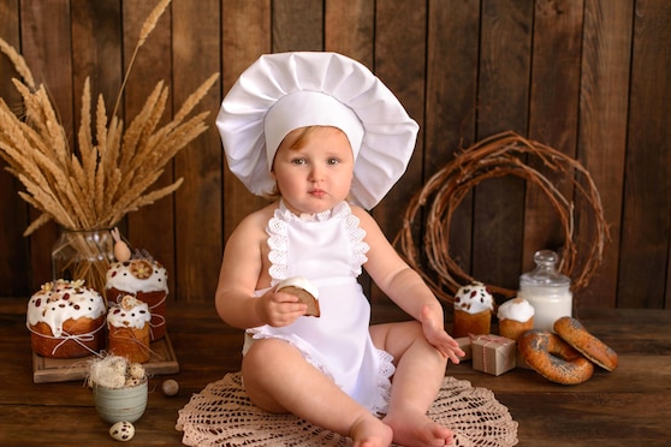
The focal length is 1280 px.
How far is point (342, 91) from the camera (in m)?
1.890
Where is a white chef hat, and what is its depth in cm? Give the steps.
Pixel: (310, 105)
Opposite edges: (221, 105), (416, 136)
Apparent size = √((416 − 221)² + (136 − 105)²) = 197 px
Physical size ≈ 29.4 cm
Depth = focal length × physical size ÷ apparent size = 1280 × 29.4 ÷ 197 = 191.0 cm
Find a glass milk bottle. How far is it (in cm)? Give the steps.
Pixel: (546, 290)
Opposite edges: (541, 250), (551, 329)
Apparent size = √((551 − 541)² + (329 − 250)²) = 80 px
Physical size ≈ 13.9 cm
Depth = focal length × physical size ÷ apparent size = 1280 × 13.9 ÷ 80 = 222.4 cm
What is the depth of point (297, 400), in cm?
177.8
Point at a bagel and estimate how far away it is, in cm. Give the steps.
Pixel: (553, 358)
Opposite edges: (520, 338), (589, 377)
Apparent size = √((589 − 520)² + (377 − 338)²) = 79 px
Physical size ≈ 12.8 cm
Depth = focal length × physical size ÷ apparent size = 1280 × 12.8 ÷ 79 = 207.4 cm
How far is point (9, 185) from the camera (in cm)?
242.5
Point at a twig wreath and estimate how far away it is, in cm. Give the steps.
Pixel: (490, 167)
Opposite edges: (403, 225), (600, 198)
Apparent size = √((600 − 403)² + (225 − 198)²) = 199 px
Physical size ≈ 37.3 cm
Depth = focal length × physical size ÷ apparent size = 1280 × 37.3 ÷ 199 = 239.9 cm
